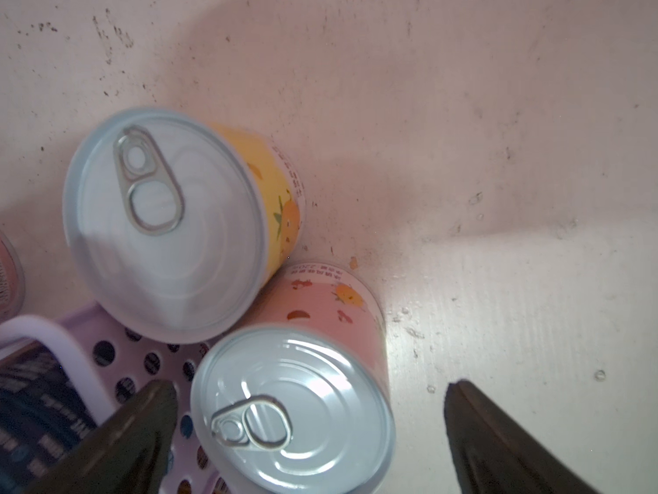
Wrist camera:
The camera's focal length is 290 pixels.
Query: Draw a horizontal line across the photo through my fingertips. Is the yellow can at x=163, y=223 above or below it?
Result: above
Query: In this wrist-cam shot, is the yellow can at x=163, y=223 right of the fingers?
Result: no
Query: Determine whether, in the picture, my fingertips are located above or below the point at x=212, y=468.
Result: above
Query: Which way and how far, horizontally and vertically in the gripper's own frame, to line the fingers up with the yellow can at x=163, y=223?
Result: left: 0.053 meters; up: 0.044 meters
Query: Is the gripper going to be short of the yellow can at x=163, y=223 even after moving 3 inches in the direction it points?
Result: no
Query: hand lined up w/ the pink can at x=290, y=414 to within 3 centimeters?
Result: yes
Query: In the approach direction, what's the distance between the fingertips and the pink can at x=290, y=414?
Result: around 0.006 meters
